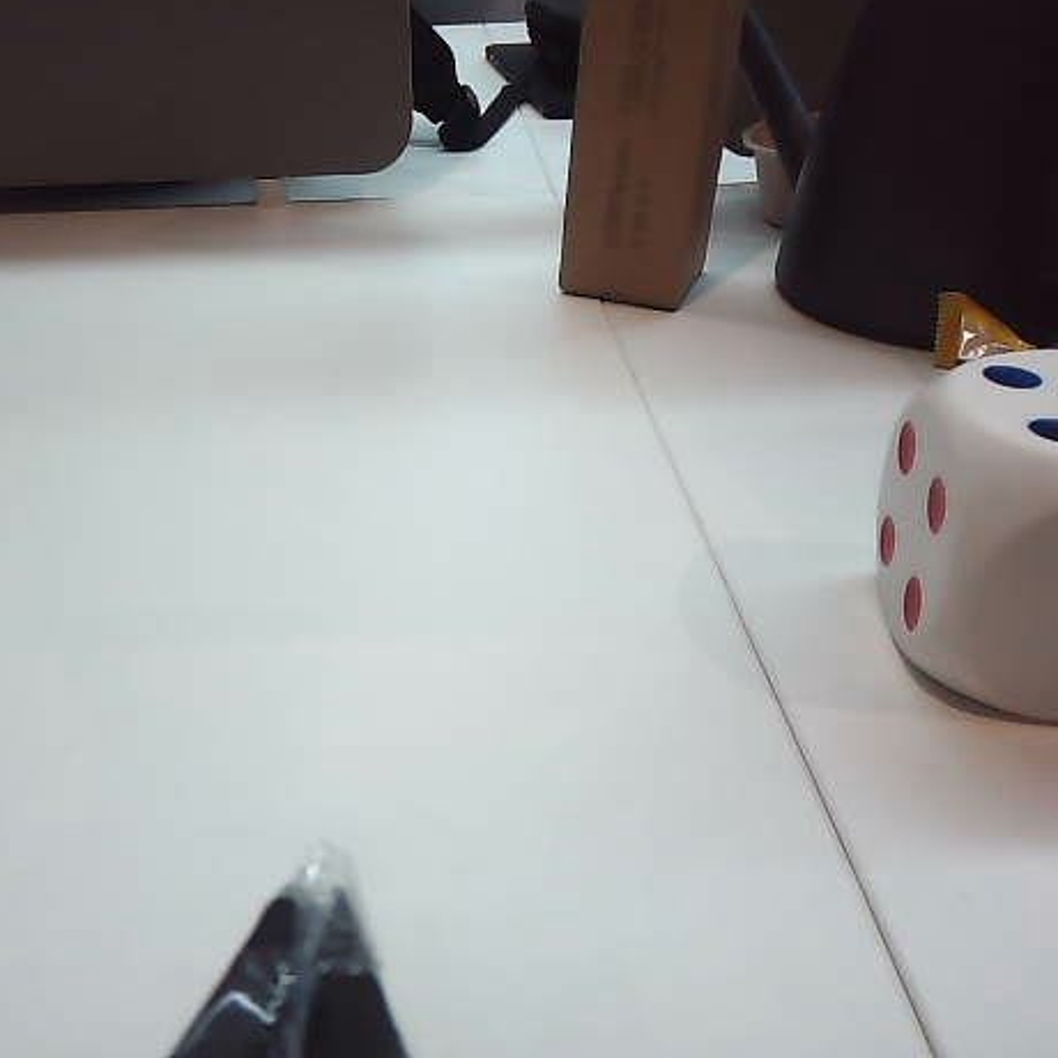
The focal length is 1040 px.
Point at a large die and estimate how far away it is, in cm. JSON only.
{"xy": [1006, 484], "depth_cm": 27.1}
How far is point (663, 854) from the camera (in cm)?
26.7
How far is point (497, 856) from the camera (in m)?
0.268
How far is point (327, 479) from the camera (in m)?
0.425
